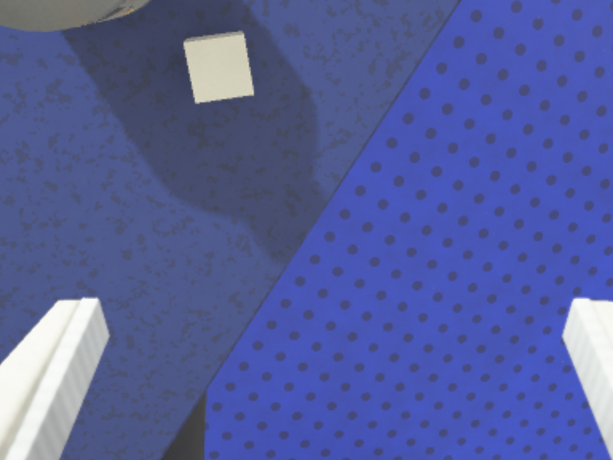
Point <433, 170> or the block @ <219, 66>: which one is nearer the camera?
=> The block @ <219, 66> is nearer.
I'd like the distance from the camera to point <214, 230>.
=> I'd estimate 316 millimetres.
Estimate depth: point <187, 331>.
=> Estimated at 334 millimetres.
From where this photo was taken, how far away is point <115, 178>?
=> About 301 millimetres.
